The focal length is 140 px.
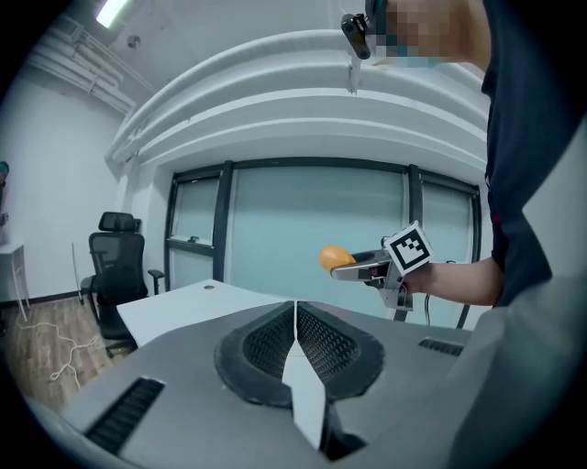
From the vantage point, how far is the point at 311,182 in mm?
1159

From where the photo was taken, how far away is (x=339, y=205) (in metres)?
1.111

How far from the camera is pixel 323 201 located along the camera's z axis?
113.9cm

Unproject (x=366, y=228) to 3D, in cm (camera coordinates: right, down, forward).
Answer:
(59.5, -4.6, 106.7)

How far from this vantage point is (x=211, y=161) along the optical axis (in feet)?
3.994

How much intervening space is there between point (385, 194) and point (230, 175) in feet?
4.752

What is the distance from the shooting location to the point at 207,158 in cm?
112.6

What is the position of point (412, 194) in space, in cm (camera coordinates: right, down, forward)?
(97.1, -32.7, 91.5)

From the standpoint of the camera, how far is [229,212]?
1.295 m

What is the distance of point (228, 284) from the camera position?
1.298 meters

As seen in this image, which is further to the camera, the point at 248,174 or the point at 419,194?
the point at 248,174

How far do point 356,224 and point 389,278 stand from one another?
0.940 m

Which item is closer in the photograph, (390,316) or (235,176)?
(390,316)

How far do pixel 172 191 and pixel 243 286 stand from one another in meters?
1.504

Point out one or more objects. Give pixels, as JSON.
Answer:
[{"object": "orange", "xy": [337, 258]}]

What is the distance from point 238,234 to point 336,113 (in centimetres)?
130.8

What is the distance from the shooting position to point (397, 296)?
219mm

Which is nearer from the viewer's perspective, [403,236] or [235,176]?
[403,236]
